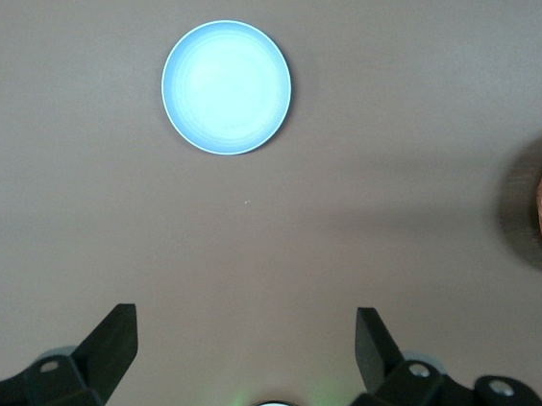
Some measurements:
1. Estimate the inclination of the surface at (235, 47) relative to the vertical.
84°
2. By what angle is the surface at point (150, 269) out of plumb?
90°
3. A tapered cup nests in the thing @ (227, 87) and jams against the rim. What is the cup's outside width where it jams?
18.6 centimetres
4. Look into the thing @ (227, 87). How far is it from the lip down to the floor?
1.7 centimetres
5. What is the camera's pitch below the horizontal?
76°
